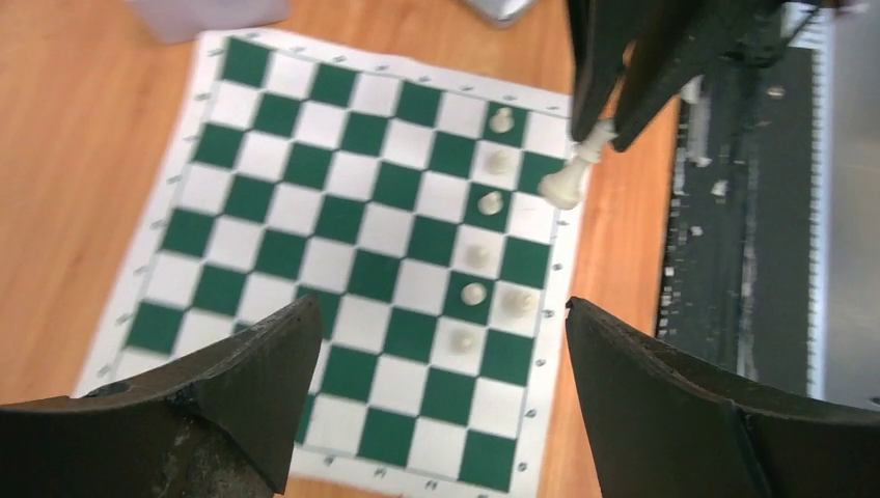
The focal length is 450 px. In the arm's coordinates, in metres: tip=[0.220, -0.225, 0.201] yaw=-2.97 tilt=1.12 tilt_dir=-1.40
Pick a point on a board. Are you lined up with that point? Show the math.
Board: pixel (325, 178)
Going straight down, the gripper lands at: (441, 335)
Error right in the image ≈ -0.094 m
Error up in the image ≈ 0.122 m
Image right, in the arm's axes = (cos(yaw), sin(yaw)) = (cos(-2.97), sin(-2.97)) = (-0.985, -0.171)
Image up, in the arm's axes = (-sin(yaw), cos(yaw)) = (0.171, -0.985)
Move = error right * image right + error up * image up = -0.094 * (-0.985, -0.171) + 0.122 * (0.171, -0.985) = (0.113, -0.104) m
Target = tip + move = (0.220, -0.225) + (0.113, -0.104) = (0.333, -0.329) m
Length of the move = sqrt(0.113^2 + (-0.104)^2) = 0.154 m
Lined up (within 0.02 m)? 0.154 >= 0.02, so no
